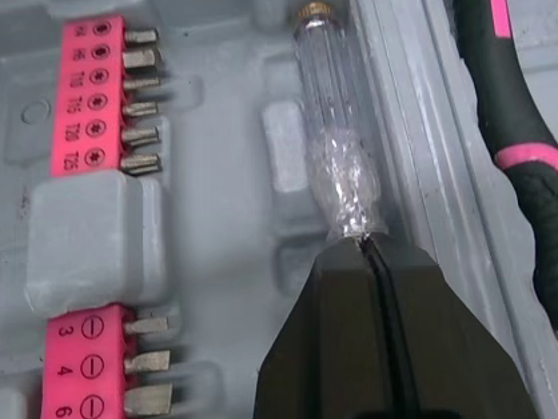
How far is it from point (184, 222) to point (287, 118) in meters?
0.034

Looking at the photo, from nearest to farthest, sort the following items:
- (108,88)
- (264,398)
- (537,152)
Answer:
(264,398) < (537,152) < (108,88)

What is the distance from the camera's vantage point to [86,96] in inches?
5.07

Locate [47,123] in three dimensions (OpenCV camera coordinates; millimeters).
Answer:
(-61, -23, 143)

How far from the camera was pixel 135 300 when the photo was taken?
11.0cm

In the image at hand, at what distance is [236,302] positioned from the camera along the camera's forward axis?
0.364 feet

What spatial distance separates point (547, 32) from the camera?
5.11 inches

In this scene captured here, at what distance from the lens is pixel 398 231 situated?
0.108 metres

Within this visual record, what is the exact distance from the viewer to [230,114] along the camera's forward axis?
131 millimetres

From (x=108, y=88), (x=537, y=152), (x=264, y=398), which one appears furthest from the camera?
(x=108, y=88)

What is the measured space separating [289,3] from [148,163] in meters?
0.055

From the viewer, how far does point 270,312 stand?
11.0 cm

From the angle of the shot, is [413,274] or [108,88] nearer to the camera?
[413,274]

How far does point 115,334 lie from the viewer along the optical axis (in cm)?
10.6

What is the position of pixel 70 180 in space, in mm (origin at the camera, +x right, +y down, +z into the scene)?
(-46, -6, 118)

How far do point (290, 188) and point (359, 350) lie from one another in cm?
5.9

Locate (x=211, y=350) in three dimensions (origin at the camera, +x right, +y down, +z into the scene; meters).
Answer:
(-0.014, 0.029, 0.108)

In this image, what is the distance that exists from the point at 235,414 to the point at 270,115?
0.219ft

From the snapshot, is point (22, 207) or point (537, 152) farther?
point (22, 207)

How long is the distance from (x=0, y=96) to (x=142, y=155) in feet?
0.169

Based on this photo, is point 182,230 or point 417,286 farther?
point 182,230

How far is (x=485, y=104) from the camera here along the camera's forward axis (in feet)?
0.385
